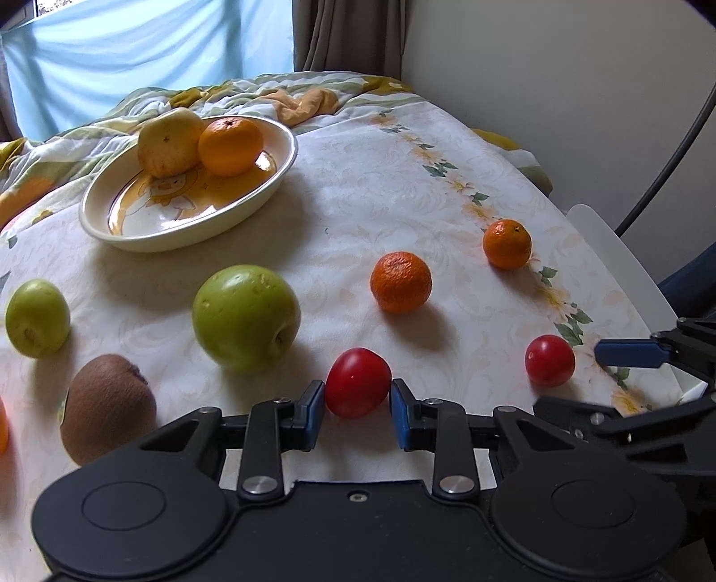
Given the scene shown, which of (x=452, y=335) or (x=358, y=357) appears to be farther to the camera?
(x=452, y=335)

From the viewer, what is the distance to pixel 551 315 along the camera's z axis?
0.204 metres

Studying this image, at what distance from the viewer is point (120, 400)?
0.117 meters

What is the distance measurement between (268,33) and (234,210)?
1.413 m

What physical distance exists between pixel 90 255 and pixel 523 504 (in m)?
0.308

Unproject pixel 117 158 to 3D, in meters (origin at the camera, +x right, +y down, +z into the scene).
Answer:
(-0.234, -0.150, 0.235)

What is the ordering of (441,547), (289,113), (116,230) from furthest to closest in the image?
(289,113), (116,230), (441,547)

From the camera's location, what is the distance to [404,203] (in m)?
0.259

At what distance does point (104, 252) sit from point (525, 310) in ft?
1.048

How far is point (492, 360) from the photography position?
0.598 ft

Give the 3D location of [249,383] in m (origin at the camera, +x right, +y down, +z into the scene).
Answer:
(-0.056, 0.036, 0.163)

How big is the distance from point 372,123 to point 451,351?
308 mm

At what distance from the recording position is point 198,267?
0.204 metres

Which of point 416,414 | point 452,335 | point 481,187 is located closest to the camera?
point 416,414

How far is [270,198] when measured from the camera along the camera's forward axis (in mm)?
250

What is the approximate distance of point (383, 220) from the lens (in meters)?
0.244

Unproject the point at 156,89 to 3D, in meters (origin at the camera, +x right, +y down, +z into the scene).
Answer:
(-0.745, -0.821, 0.853)

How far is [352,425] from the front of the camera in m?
0.155

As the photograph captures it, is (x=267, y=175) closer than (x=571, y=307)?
No

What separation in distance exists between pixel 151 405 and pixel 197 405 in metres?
0.026

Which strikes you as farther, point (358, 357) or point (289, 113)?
point (289, 113)

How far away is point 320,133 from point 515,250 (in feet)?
0.848

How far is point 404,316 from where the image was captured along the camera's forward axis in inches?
7.69
